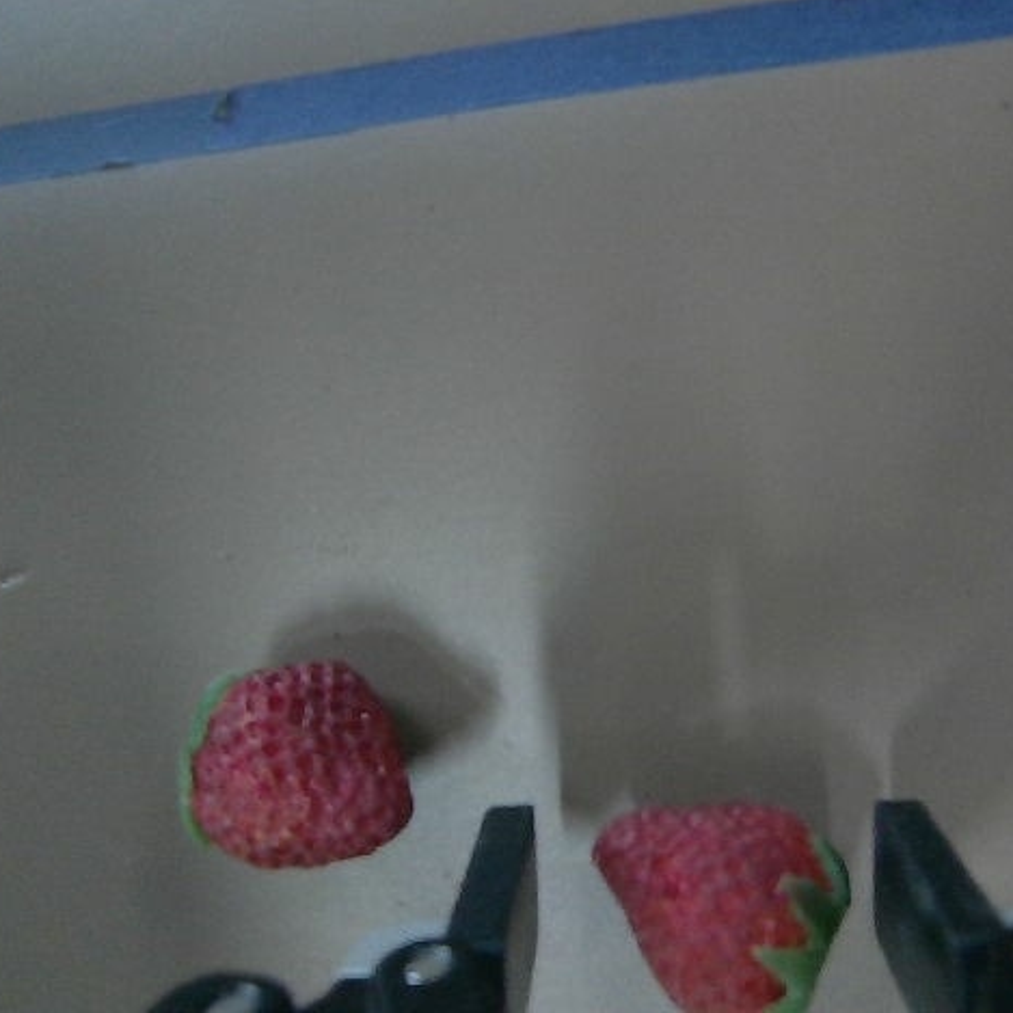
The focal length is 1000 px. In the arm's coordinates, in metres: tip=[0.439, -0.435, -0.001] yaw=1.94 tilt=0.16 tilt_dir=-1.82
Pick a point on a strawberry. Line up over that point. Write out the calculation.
Strawberry: pixel (294, 780)
Spot straight below the gripper: (703, 859)
Gap right in the picture ≈ -0.059 m
Gap up in the picture ≈ 0.017 m
Picture right, in the arm's axes = (cos(yaw), sin(yaw)) = (cos(1.94), sin(1.94)) = (-0.361, 0.933)
Picture up, in the arm's axes = (-sin(yaw), cos(yaw)) = (-0.933, -0.361)
Move = gap right * picture right + gap up * picture up = -0.059 * (-0.361, 0.933) + 0.017 * (-0.933, -0.361) = (0.005, -0.061) m
Goal = tip + move = (0.439, -0.435) + (0.005, -0.061) = (0.444, -0.496) m
Distance to move = sqrt(0.005^2 + (-0.061)^2) = 0.061 m
Already lined up (within 0.02 m)? 0.061 >= 0.02, so no
